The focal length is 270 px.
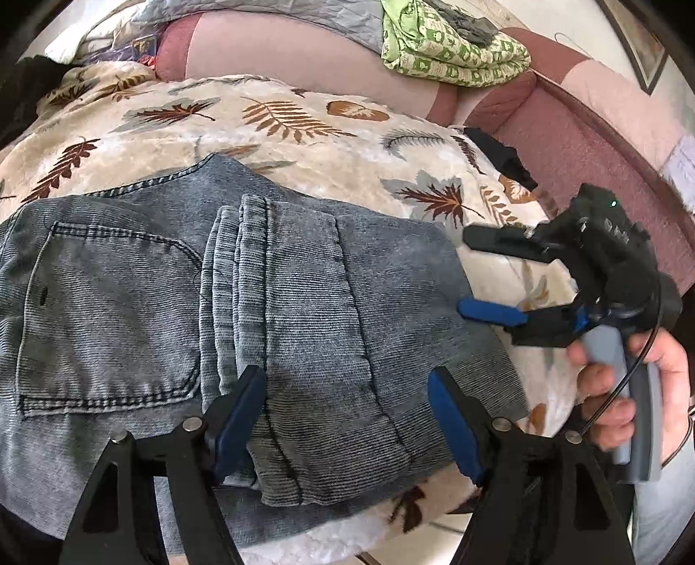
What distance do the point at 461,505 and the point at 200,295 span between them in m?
0.21

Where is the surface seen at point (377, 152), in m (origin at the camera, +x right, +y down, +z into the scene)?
(0.041, -0.176, 0.335)

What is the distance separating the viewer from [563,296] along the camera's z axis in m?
0.30

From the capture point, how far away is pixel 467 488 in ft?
0.43

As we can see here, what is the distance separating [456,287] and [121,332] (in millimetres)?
225

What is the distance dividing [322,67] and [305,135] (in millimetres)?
337

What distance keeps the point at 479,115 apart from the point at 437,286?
28.56 inches

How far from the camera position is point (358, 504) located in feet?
0.29

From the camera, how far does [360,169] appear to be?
0.28m

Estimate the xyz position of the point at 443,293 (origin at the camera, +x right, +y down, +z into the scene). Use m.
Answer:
(0.071, 0.007, 0.193)

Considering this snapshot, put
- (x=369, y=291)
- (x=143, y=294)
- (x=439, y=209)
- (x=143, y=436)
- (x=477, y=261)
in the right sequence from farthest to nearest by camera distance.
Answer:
(x=439, y=209)
(x=477, y=261)
(x=369, y=291)
(x=143, y=294)
(x=143, y=436)

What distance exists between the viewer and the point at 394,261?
18.7 centimetres

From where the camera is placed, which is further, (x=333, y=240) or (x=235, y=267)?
(x=333, y=240)

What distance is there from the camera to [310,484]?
0.261ft

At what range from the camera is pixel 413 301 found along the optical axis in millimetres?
172

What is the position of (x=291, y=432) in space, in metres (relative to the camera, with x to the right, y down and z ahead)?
(-0.022, 0.060, 0.096)

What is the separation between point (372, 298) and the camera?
15.8 cm

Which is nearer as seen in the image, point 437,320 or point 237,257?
point 237,257

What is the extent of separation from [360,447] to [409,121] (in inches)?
22.93

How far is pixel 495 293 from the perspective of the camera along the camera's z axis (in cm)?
23.9

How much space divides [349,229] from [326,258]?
4.0 cm

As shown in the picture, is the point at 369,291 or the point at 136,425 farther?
the point at 369,291

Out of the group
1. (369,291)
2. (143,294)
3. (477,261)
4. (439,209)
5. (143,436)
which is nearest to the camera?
(143,436)
